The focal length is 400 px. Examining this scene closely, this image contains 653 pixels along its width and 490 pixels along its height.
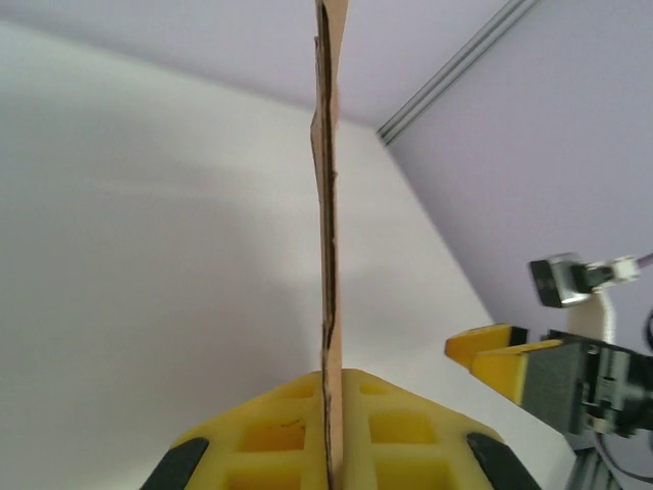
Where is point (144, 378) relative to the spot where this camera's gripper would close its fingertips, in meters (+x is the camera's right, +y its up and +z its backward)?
(-0.132, -0.062, -0.196)

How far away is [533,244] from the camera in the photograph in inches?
29.93

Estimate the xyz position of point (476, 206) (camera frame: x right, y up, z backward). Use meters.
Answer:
(0.314, 0.078, -0.815)

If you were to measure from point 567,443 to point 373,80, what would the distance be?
74.7cm

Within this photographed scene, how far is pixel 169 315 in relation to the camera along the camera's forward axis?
0.328 metres

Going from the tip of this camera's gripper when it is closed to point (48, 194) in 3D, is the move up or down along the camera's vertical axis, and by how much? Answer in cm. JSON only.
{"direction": "up", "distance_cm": 7.5}

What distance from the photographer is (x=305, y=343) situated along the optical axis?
41.4 centimetres

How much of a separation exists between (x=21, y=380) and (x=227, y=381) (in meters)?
0.141

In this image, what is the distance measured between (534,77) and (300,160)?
486 millimetres

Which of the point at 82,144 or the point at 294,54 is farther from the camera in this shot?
the point at 294,54

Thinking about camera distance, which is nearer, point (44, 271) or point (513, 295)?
point (44, 271)

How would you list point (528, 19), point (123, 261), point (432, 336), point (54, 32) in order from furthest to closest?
point (528, 19) → point (432, 336) → point (54, 32) → point (123, 261)

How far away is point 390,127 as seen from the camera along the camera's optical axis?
35.36 inches

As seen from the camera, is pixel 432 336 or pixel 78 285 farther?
pixel 432 336

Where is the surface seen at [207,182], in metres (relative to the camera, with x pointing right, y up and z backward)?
(-0.129, 0.070, -0.444)

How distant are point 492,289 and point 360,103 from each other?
45.8 centimetres

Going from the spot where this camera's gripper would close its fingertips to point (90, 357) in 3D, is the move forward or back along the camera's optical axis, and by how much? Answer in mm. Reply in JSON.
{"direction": "forward", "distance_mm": 179}

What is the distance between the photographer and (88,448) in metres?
0.244

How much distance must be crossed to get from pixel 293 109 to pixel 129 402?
1.773ft

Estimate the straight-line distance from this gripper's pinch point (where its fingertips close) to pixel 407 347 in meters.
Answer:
0.463

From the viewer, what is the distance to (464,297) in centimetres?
74.7

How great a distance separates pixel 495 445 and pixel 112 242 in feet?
1.105

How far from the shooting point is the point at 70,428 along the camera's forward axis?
0.244 metres

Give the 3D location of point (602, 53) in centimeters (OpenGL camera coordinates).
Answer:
(47.8, 32.7, -67.8)

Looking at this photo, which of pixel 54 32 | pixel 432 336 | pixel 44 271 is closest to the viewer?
pixel 44 271

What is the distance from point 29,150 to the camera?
32.2 cm

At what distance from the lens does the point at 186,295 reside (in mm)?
349
